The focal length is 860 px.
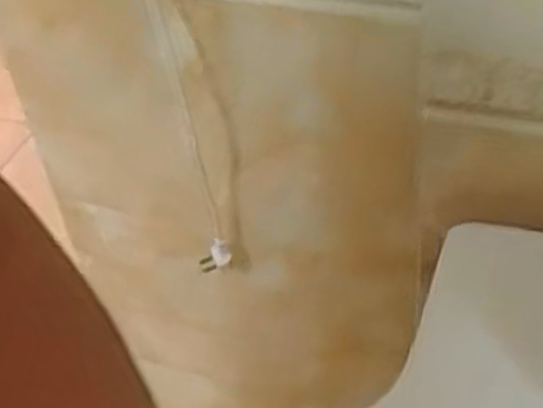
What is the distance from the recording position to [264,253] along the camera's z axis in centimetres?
95.4

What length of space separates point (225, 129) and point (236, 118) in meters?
0.02

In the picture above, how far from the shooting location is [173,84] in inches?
32.49

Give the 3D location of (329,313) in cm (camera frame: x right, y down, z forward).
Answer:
(6.8, 12.8, 101.4)

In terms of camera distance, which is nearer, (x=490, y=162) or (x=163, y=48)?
(x=490, y=162)

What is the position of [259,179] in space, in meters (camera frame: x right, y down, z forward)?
(-0.011, -0.025, 0.881)

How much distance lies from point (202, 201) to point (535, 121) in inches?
17.18

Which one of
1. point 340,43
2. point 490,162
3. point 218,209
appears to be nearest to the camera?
point 490,162

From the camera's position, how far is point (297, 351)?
107.3cm

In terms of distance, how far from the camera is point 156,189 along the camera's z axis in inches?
36.81

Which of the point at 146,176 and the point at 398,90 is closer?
the point at 398,90

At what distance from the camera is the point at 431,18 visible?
68.2cm

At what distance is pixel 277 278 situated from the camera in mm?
981

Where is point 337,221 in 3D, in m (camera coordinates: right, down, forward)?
(0.069, 0.018, 0.896)

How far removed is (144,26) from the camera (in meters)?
0.78

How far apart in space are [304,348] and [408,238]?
260 millimetres

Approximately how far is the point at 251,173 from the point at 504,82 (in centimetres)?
36.9

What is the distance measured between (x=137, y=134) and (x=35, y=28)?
143 millimetres

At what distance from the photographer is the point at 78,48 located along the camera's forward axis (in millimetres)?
840

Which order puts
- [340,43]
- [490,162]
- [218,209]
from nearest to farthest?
[490,162] < [340,43] < [218,209]

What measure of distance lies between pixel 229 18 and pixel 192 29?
0.04 m

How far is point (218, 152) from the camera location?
34.38 inches
